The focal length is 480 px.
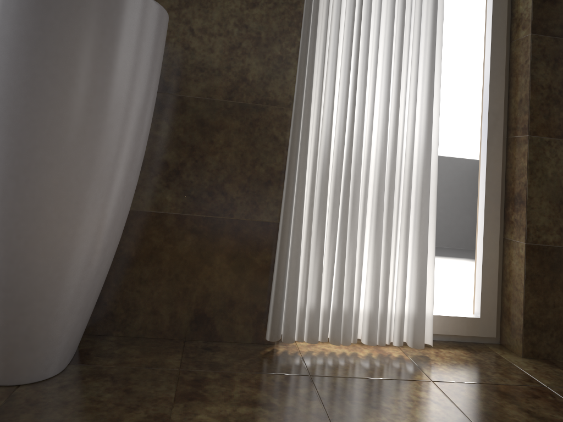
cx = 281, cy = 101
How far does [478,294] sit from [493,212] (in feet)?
0.94

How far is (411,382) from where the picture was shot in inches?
49.2

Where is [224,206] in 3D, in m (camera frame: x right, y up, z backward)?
(-0.17, -0.32, -1.45)

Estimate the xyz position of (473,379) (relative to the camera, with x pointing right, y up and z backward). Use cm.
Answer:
(53, -76, -130)

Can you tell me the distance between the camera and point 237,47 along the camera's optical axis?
1512 millimetres

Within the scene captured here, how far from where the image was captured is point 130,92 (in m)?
1.11

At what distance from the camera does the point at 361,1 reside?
154 centimetres

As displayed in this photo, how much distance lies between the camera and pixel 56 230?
1.01 meters

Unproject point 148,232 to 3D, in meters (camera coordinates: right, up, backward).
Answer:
(-0.39, -0.39, -1.41)

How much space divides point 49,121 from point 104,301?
65 centimetres

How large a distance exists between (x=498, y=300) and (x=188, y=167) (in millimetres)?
1166

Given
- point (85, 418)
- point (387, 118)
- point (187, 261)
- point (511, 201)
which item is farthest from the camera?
point (511, 201)

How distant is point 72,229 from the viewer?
3.39 feet

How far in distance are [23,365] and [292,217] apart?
2.45 ft

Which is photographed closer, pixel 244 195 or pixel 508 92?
pixel 244 195

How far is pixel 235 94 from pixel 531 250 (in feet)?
3.60

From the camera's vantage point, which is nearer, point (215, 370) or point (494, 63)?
point (215, 370)

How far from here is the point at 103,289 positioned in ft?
4.50

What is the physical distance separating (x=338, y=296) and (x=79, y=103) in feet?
2.99

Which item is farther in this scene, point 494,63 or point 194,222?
point 494,63

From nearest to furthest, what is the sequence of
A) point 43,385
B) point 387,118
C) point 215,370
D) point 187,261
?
point 43,385, point 215,370, point 187,261, point 387,118

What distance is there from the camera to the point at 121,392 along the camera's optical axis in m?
1.04

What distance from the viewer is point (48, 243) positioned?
101cm
